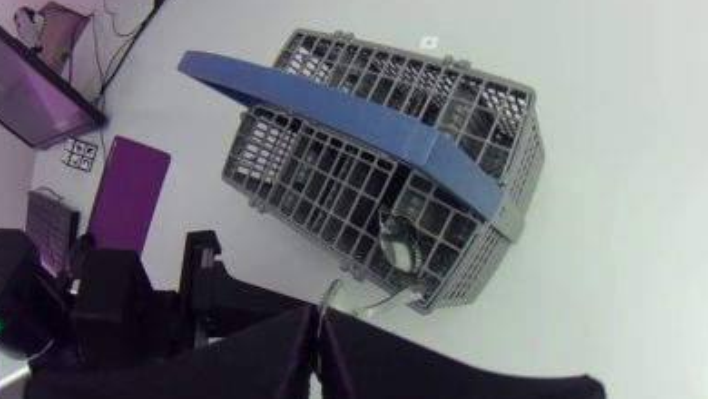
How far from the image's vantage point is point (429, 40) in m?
0.406

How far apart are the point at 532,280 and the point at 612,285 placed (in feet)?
0.224

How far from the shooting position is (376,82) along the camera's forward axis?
0.914 feet

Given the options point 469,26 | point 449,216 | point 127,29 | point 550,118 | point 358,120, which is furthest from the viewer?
point 127,29

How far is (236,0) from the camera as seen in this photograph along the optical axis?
0.612 metres

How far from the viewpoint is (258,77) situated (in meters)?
0.196

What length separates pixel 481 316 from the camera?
323mm

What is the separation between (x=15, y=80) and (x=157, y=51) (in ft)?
1.226

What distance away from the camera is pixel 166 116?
640 millimetres

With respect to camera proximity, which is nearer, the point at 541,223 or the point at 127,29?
the point at 541,223

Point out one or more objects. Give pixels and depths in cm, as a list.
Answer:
- basket (356, 156): 27.3 cm

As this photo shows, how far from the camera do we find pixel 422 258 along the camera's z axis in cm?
23.8

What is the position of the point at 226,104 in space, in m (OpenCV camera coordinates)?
(-0.180, -0.137, 0.556)

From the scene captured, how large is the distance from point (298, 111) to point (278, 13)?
17.25 inches

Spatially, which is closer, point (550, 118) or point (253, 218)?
point (550, 118)

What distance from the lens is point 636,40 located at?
0.292m

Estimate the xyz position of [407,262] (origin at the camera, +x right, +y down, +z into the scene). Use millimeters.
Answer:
(31, 36, 234)

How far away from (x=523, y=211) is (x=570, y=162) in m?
0.062
